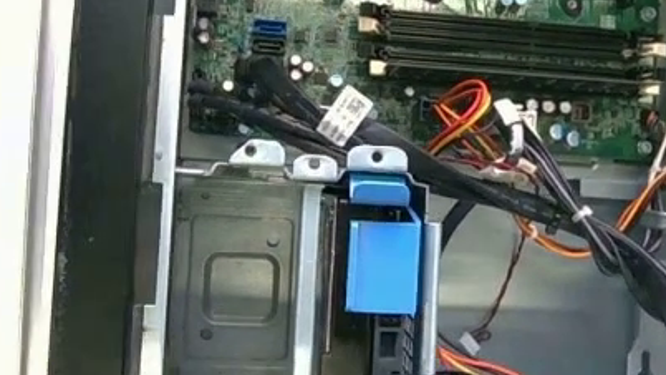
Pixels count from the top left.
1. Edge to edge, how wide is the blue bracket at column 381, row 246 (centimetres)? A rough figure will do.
2 cm
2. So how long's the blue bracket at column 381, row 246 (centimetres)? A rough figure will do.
Looks like 4 cm.
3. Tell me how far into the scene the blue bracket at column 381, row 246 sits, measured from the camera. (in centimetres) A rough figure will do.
The depth is 19 cm.
